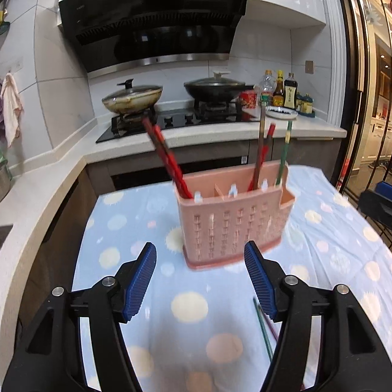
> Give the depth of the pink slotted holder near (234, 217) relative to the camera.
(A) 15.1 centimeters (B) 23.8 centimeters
B
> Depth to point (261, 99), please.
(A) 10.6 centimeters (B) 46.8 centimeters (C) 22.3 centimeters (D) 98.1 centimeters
D
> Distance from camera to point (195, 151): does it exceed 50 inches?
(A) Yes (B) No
B
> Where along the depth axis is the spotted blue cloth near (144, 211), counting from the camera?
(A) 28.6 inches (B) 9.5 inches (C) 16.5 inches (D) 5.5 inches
C
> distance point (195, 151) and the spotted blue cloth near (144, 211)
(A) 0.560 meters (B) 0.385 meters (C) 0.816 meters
B
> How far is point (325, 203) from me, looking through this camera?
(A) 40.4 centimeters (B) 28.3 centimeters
A
